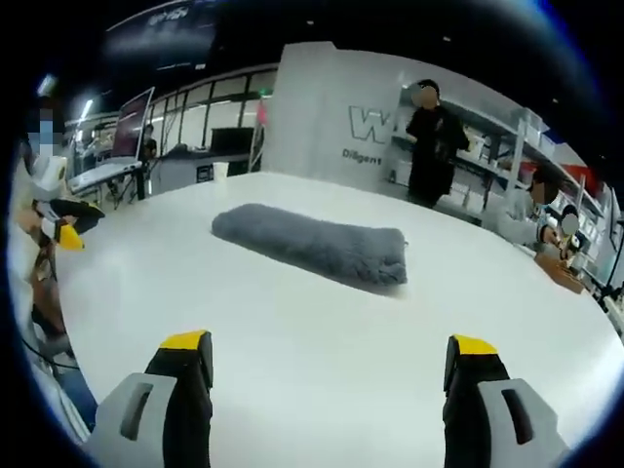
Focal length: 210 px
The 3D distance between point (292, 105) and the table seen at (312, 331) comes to 114.3 in.
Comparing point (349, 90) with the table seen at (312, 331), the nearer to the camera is the table seen at (312, 331).
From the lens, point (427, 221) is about 29.3 in away.
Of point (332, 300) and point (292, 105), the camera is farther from point (292, 105).
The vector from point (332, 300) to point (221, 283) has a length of 6.1 in.
